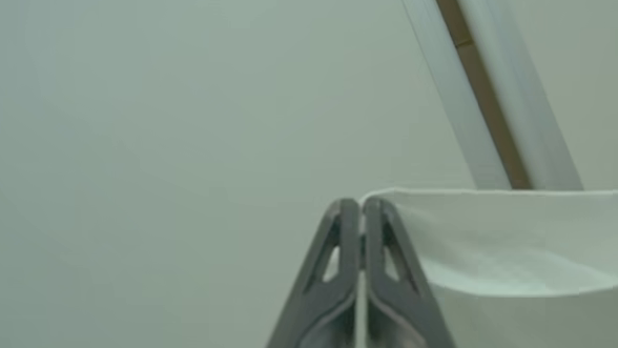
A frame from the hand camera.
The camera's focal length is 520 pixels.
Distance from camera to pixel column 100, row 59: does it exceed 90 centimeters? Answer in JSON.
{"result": false}
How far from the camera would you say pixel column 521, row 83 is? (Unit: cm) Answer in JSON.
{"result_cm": 41.6}
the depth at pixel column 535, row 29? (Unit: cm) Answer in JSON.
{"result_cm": 42.9}
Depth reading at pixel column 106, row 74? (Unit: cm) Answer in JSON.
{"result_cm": 44.4}
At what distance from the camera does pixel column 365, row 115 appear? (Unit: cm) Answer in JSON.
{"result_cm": 43.4}
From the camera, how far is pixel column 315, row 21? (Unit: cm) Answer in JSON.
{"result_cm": 45.0}
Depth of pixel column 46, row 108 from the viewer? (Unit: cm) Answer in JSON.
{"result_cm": 44.0}
